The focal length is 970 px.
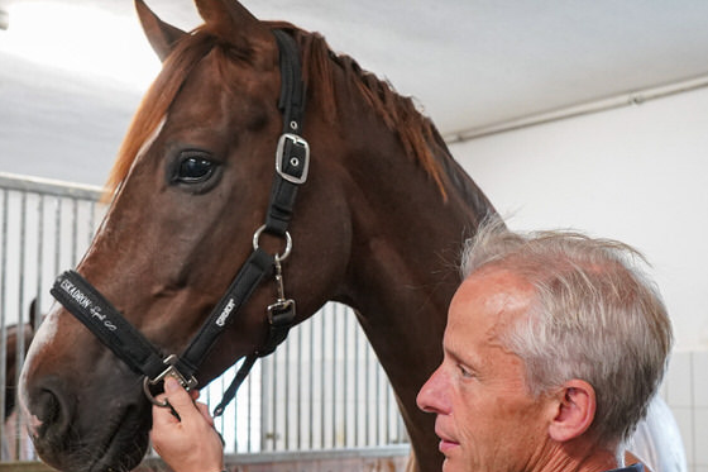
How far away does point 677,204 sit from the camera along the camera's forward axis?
4576 millimetres

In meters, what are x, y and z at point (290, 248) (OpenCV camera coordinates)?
(-0.09, 0.02, 1.38)

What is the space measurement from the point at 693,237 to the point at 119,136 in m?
3.08

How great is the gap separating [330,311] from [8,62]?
2.06 m

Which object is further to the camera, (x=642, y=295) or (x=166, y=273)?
(x=166, y=273)

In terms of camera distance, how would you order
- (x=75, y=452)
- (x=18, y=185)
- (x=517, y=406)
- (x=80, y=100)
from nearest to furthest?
(x=517, y=406) < (x=75, y=452) < (x=18, y=185) < (x=80, y=100)

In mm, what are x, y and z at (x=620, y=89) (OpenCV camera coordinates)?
(1240, -682, 4745)

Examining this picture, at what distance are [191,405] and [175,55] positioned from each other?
21.6 inches

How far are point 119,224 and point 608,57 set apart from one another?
332 centimetres

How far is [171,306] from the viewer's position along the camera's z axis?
4.29 ft

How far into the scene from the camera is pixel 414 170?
1549 millimetres

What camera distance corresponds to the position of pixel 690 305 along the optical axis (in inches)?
176

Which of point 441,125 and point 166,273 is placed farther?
point 441,125

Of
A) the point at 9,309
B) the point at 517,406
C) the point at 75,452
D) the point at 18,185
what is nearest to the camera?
the point at 517,406

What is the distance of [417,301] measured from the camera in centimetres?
154

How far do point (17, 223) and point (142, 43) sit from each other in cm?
367

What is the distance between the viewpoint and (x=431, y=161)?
1.55 m

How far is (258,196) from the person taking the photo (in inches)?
54.4

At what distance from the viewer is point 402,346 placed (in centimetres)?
155

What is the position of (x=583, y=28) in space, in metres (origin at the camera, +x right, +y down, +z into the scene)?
(0.88, -0.79, 3.90)

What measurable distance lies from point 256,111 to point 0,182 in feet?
7.35

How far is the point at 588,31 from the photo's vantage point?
12.9ft

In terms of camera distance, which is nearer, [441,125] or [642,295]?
[642,295]
